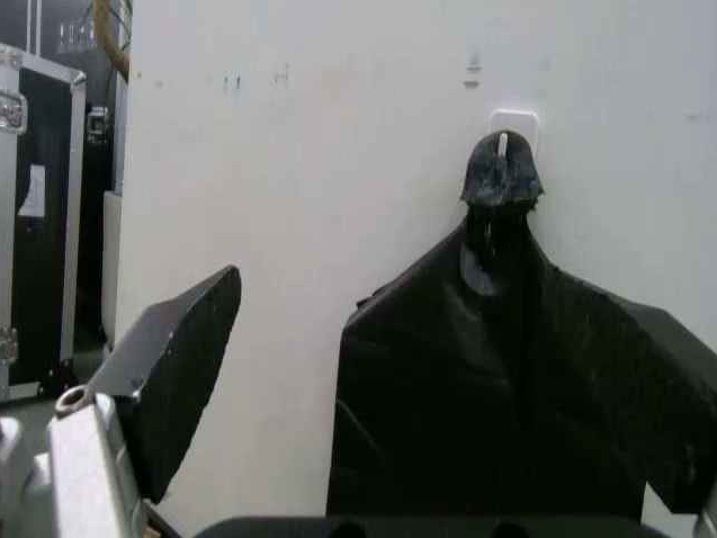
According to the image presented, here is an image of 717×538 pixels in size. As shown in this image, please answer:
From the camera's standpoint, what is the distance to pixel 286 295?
0.541 metres

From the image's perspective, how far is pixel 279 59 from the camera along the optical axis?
21.65 inches

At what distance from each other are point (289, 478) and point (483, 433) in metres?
0.304

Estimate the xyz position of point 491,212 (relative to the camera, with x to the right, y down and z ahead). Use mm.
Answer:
(128, -41, 354)

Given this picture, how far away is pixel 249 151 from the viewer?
0.582 metres

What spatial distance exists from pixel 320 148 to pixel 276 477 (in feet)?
1.220

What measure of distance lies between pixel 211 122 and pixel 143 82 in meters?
0.231

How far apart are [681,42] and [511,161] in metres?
0.155

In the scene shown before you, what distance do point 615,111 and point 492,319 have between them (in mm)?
183

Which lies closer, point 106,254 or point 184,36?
point 184,36

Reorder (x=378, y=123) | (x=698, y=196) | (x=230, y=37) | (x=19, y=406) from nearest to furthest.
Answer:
(x=698, y=196) → (x=378, y=123) → (x=230, y=37) → (x=19, y=406)

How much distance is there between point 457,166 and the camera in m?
0.415

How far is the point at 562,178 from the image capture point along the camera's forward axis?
0.363 metres

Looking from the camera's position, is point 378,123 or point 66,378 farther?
point 66,378

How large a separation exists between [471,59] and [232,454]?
557 mm

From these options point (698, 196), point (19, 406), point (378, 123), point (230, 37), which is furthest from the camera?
point (19, 406)

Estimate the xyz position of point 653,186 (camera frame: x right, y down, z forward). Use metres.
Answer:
(0.263, -0.055, 0.327)

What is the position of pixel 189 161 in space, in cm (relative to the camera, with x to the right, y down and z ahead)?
(-30.7, -14.6, 66.0)

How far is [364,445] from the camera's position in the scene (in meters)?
0.424

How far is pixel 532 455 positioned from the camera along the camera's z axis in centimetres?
33.6

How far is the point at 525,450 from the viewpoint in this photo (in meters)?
0.341

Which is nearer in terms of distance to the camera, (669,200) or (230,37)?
(669,200)

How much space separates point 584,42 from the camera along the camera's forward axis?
13.91 inches
